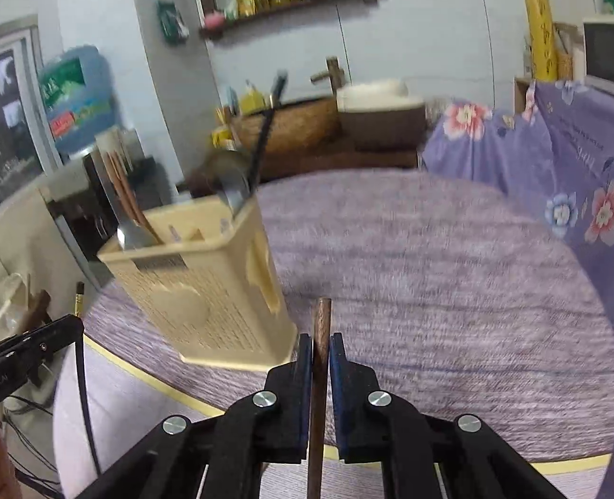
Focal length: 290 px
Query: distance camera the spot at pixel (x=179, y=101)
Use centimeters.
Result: About 93.1 cm
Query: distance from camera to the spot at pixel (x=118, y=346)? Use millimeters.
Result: About 332 mm
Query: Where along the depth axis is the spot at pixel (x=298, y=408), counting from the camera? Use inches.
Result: About 2.8 in
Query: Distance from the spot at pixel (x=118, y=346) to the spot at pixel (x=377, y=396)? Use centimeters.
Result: About 39.7 cm
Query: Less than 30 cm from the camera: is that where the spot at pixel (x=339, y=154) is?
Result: No
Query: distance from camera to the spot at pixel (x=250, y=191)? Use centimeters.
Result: About 20.5 cm
